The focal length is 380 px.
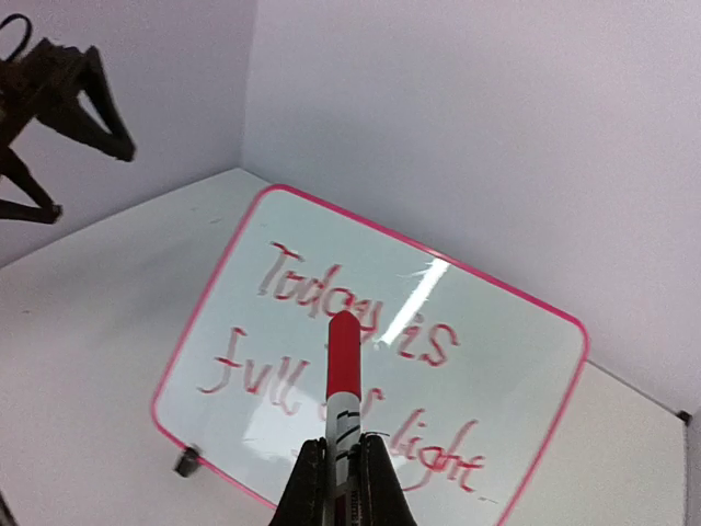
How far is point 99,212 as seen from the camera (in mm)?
610

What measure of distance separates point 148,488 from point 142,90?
61.9 centimetres

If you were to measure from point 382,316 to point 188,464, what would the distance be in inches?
9.10

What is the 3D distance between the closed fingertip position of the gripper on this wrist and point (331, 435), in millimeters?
7

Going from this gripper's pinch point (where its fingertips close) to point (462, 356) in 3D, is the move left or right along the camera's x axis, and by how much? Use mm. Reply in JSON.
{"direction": "right", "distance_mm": 101}

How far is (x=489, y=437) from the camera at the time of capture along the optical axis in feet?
0.94

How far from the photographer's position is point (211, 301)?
0.34m

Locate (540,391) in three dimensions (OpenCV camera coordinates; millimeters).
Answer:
(172, 111, 286)

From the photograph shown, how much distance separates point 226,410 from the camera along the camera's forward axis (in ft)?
1.05

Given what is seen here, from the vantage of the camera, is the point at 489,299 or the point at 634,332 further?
the point at 634,332

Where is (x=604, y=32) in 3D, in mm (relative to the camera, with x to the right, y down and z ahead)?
(351, -313, 357)

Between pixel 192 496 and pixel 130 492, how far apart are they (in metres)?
0.07

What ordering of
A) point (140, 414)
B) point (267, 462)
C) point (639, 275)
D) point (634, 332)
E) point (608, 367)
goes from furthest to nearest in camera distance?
point (608, 367) > point (634, 332) > point (639, 275) > point (140, 414) > point (267, 462)

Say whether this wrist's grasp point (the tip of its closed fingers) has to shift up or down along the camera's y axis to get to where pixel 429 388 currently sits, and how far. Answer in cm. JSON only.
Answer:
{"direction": "down", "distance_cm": 5.3}

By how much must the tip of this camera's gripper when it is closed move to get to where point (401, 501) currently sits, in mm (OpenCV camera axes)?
(12, -4, -28)

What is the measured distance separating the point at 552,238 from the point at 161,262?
2.065 ft

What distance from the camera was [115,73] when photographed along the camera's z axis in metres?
0.50

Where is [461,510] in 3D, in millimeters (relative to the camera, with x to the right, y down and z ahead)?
(105, 218, 275)

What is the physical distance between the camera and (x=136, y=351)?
41.9cm

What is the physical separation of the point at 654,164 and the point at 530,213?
0.714 ft

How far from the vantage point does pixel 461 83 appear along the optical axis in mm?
519

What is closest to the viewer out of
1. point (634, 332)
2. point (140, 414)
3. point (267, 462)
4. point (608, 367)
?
point (267, 462)

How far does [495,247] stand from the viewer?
613mm

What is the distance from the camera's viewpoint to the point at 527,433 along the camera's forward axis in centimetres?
28.1

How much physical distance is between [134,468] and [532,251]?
0.64 metres

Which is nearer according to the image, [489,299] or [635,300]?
[489,299]

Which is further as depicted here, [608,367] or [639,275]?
[608,367]
